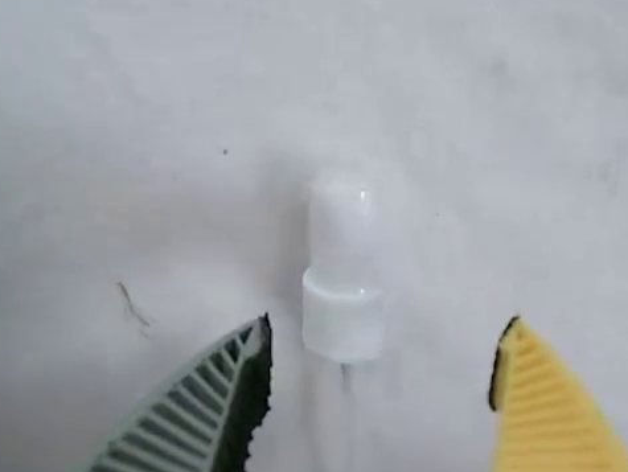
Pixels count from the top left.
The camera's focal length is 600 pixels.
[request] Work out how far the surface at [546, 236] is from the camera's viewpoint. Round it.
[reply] about 17 cm
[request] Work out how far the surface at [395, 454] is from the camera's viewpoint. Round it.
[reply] about 19 cm
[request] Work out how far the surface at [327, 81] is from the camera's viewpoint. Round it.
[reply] about 14 cm
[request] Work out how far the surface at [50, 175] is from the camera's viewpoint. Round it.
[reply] about 15 cm
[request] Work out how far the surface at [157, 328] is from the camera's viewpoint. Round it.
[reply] about 17 cm
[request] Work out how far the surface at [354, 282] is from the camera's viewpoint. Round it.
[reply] about 16 cm
